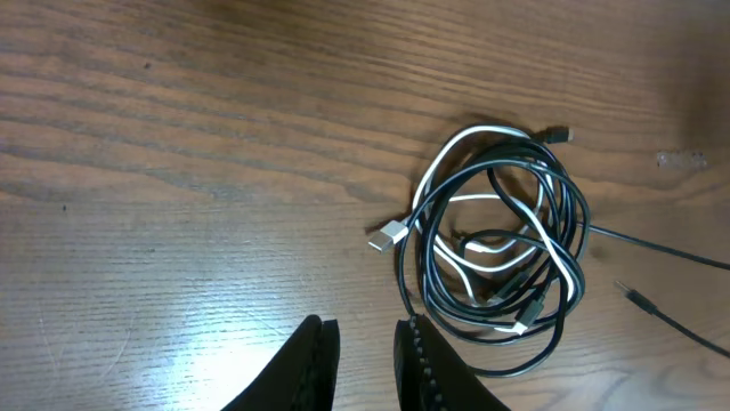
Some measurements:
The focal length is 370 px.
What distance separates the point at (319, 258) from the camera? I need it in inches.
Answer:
Maybe 9.5 inches.
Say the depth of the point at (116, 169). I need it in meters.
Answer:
Depth: 0.193 meters.
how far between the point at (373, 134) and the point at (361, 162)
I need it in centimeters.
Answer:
About 2.0 centimeters.
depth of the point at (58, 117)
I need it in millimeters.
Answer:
Roughly 181 millimeters.
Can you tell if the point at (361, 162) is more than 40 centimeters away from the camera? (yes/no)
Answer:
No.
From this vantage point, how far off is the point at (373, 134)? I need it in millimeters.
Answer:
That's 243 millimeters.
